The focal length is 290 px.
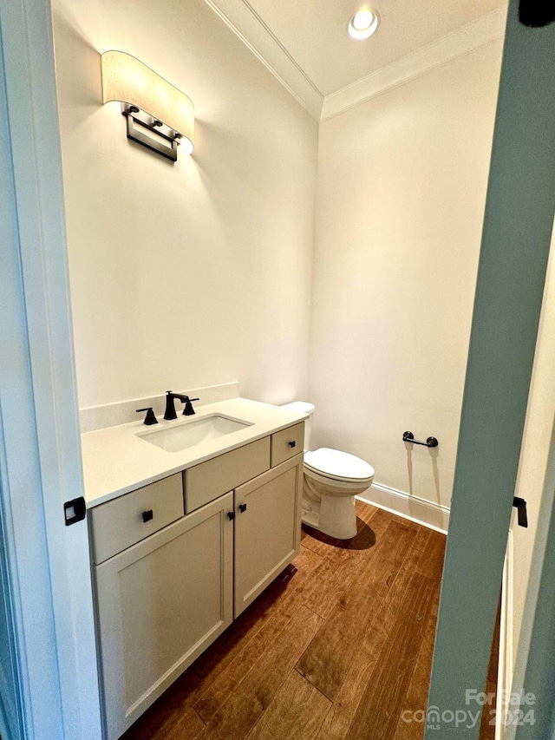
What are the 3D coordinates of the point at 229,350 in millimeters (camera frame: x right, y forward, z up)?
(-290, 1765, 120)

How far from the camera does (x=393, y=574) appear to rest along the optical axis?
159 cm

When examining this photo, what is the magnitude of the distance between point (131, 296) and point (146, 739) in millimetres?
1552

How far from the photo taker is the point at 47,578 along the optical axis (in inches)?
25.0

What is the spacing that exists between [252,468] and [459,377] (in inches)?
54.8

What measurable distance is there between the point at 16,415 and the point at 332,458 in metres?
1.67

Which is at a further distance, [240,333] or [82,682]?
[240,333]

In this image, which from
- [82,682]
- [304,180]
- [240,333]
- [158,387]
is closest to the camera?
[82,682]

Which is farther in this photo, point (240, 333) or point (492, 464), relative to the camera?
point (240, 333)

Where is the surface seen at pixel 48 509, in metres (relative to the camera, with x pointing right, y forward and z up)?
(-0.48, 0.62, -0.29)

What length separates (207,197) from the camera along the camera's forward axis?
1.55 meters

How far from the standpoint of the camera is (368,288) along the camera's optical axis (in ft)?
6.88

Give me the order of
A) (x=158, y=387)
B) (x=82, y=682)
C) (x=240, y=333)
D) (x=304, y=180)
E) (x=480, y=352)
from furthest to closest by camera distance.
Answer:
(x=304, y=180)
(x=240, y=333)
(x=158, y=387)
(x=82, y=682)
(x=480, y=352)

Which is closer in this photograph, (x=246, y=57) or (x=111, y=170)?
(x=111, y=170)

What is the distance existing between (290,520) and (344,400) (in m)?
1.06

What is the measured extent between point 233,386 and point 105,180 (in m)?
1.15

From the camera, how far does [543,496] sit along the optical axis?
420mm

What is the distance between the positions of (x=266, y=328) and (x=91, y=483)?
1.42 meters

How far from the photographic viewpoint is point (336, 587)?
1.49m

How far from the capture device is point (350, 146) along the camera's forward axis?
2.07 metres

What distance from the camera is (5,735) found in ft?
2.68

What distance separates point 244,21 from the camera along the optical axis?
1.53 meters

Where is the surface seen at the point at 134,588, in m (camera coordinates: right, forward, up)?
(-0.42, 0.86, -0.64)
